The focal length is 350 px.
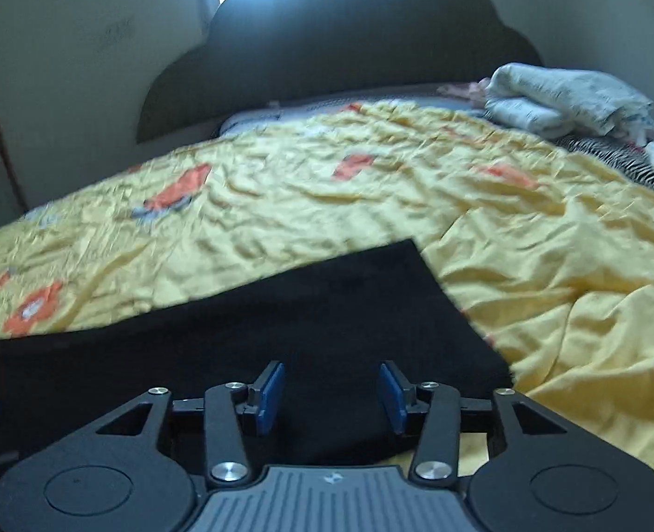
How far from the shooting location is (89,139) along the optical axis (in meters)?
1.190

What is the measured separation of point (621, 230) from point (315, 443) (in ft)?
1.184

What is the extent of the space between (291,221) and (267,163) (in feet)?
0.716

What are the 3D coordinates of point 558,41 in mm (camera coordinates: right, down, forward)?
(1105, -1118, 1136)

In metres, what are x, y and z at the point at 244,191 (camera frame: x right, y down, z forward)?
(-0.108, -0.097, 0.438)

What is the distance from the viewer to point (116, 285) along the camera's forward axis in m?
0.311

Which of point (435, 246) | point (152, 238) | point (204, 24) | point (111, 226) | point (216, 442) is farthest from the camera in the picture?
point (204, 24)

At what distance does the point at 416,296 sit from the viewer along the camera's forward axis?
217 millimetres

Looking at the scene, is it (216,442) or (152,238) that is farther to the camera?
(152,238)

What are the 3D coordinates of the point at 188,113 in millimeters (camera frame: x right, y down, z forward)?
(-561, -622, 1232)

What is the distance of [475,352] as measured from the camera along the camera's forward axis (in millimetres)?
172

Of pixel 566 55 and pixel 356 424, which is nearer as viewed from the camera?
pixel 356 424

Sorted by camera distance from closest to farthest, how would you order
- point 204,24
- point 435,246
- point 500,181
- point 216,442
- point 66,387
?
point 216,442 → point 66,387 → point 435,246 → point 500,181 → point 204,24

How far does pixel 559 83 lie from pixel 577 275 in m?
0.637

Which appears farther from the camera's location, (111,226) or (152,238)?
(111,226)

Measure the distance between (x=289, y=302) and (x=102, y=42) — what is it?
1547 mm

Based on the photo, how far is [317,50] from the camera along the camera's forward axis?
3.907 ft

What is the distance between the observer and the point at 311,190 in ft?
1.313

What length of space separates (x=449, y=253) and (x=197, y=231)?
0.265 metres

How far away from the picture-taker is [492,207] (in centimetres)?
29.9

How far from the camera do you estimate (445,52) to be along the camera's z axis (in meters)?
1.246

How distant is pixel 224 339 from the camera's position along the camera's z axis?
201mm

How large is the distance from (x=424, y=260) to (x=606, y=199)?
0.292 m
